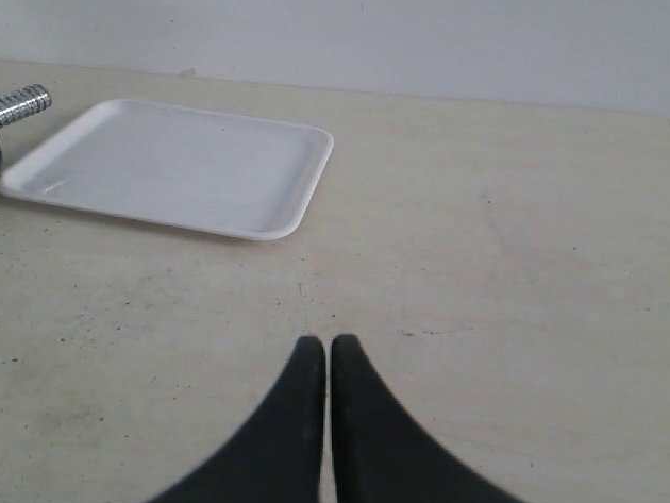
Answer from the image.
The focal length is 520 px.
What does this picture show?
It shows a robot gripper's view of a mostly bare, light-coloured surface with an empty white tray on it and part of a ridged metallic-looking object at the left edge.
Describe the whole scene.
A shallow white tray with rounded corners lies empty on a pale, speckled surface, with a plain light wall behind it. Part of a ridged, silvery object shows at the left edge. Two dark gripper fingers reach in from the bottom of the view.
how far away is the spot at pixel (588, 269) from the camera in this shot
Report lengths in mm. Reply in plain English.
I'd estimate 402 mm.
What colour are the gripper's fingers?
Black or very dark grey
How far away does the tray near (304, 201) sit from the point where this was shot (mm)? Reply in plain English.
About 448 mm.
